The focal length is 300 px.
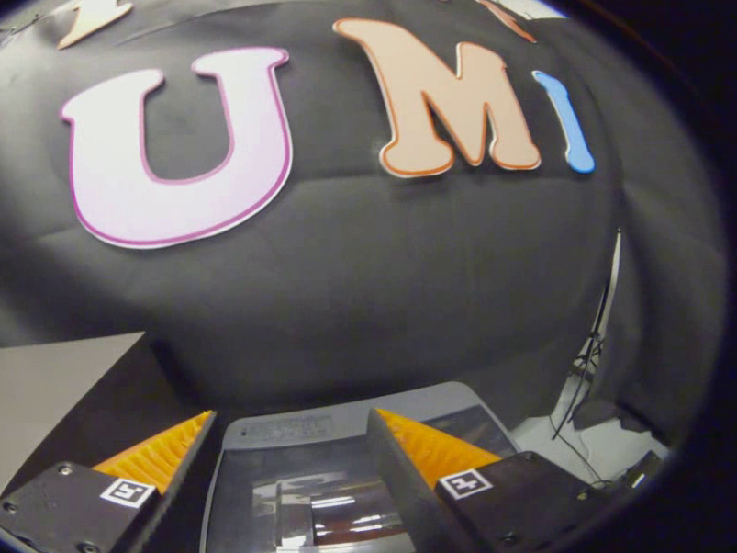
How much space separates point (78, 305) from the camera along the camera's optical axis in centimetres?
21.0

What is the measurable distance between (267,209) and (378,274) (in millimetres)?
141

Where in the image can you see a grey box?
[14,403]

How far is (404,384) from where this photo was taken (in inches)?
15.23

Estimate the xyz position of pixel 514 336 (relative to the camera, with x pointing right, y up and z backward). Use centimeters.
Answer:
(24.5, -10.4, -44.5)

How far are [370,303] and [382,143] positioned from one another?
20.3 centimetres

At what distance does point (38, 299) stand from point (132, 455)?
309mm

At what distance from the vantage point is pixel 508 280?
0.408 metres

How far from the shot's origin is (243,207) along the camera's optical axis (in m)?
0.263

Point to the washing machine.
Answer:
[280,431]

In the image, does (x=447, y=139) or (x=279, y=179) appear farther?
(x=447, y=139)

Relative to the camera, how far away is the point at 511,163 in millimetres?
371

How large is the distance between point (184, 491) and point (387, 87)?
41.6 centimetres

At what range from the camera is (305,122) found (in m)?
0.267

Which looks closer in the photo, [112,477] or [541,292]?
[112,477]

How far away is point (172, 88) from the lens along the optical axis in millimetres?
204

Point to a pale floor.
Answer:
(574,445)

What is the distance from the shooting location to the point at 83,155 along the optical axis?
0.590 ft

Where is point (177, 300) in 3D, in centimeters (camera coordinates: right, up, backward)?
(-19.0, -2.6, -25.7)

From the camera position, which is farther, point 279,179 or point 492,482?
point 279,179
